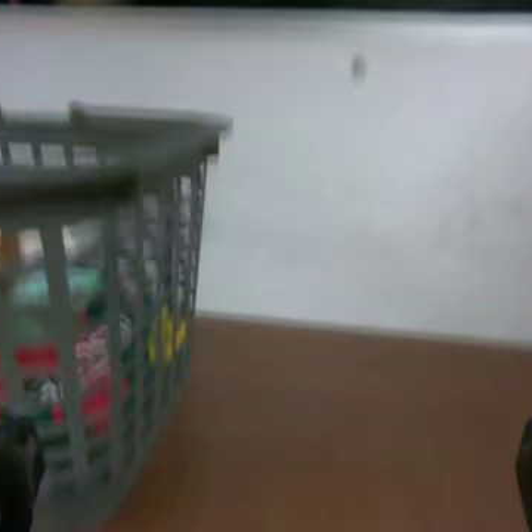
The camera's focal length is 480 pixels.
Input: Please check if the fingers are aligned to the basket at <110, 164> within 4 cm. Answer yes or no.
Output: no
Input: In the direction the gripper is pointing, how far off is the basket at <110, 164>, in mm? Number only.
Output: 172
